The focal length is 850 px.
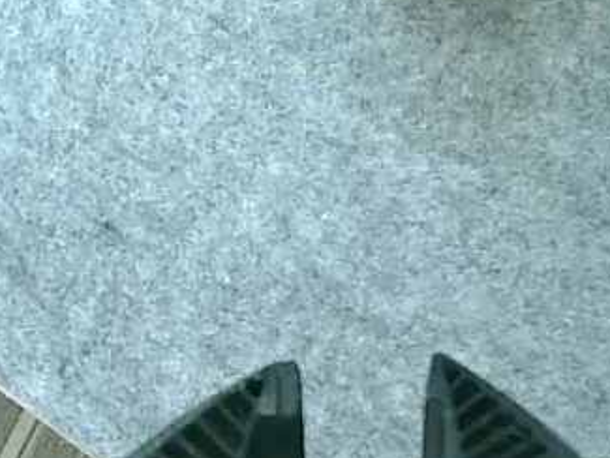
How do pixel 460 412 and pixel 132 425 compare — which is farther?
pixel 132 425

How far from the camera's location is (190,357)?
29.8cm

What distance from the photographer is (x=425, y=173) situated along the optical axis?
269 millimetres

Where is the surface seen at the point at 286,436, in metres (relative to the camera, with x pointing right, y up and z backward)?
(-0.003, -0.030, -0.122)

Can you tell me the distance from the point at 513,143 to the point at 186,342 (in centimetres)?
13.1

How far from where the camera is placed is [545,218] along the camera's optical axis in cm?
25.8

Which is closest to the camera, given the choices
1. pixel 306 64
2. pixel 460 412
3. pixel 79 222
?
pixel 460 412

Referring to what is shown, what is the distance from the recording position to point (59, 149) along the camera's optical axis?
0.309m

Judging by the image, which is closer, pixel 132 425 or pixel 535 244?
pixel 535 244

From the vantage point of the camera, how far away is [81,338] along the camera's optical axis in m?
0.311

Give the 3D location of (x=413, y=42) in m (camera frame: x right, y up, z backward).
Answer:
(0.034, 0.059, -0.268)

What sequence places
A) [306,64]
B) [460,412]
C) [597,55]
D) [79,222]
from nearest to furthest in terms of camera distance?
[460,412] < [597,55] < [306,64] < [79,222]

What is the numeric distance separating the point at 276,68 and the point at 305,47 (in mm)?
12

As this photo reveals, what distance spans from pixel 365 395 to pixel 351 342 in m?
0.018

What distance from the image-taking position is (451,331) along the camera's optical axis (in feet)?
0.884

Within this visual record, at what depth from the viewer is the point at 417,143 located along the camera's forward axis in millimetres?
269

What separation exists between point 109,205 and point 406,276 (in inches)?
4.30

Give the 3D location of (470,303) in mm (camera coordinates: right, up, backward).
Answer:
(53, -24, -267)

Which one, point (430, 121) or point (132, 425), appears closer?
point (430, 121)

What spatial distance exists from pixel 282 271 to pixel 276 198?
0.081 ft

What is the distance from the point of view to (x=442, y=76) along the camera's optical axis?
0.266 m

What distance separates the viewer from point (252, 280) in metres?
0.289

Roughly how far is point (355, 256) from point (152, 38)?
10.2cm
